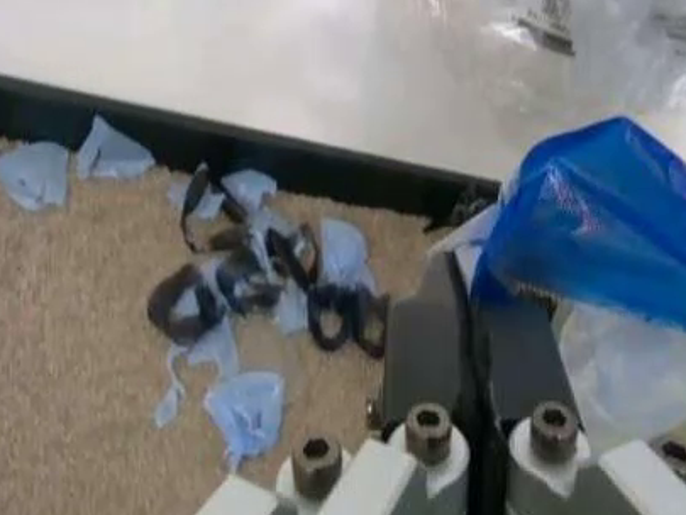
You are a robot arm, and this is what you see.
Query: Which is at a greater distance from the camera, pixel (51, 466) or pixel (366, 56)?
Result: Pixel (366, 56).
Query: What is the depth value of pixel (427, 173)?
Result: 556 millimeters.
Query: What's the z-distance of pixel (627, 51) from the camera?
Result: 367 millimeters.
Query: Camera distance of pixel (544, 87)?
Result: 363 millimeters.
